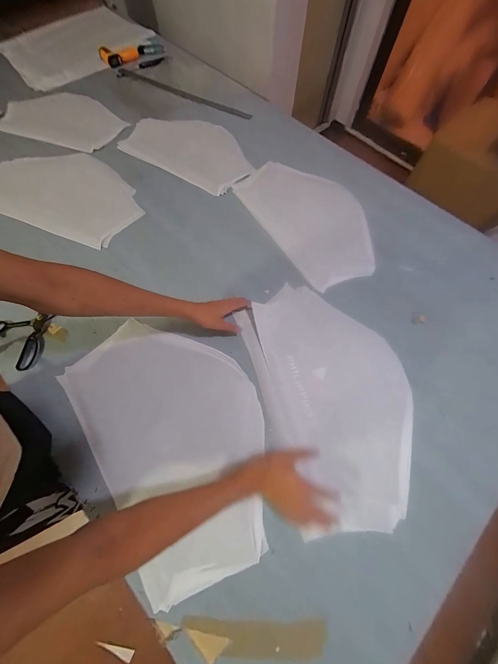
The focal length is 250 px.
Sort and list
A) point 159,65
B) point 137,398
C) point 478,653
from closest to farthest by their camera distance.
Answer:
1. point 137,398
2. point 478,653
3. point 159,65

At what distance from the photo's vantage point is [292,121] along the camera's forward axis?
3.360 ft

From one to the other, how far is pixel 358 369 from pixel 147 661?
4.546ft

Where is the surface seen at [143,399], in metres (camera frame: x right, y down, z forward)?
(-0.228, 0.148, 0.551)

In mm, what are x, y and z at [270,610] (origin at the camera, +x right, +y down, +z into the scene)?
(37, 487, 444)

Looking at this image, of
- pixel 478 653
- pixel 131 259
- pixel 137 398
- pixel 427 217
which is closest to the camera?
pixel 137 398

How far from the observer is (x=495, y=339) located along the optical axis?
24.91 inches

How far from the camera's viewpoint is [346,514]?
0.47 meters

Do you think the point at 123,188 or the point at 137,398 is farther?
the point at 123,188

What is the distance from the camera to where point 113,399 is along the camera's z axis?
0.56m

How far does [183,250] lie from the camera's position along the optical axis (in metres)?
0.78

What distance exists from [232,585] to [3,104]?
2021mm

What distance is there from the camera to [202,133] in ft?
3.27

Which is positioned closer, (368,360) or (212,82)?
(368,360)

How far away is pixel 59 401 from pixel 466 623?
67.28 inches

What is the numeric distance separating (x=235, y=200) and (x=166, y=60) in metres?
1.14

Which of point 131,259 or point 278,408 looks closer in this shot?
point 278,408

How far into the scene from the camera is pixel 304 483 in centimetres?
45.0

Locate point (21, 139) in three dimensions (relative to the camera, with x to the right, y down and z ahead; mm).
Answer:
(-940, -793, 1049)

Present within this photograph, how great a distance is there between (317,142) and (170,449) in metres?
1.19

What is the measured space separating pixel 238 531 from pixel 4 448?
41.4 cm

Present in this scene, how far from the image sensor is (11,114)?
1.13m

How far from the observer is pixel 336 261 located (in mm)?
745
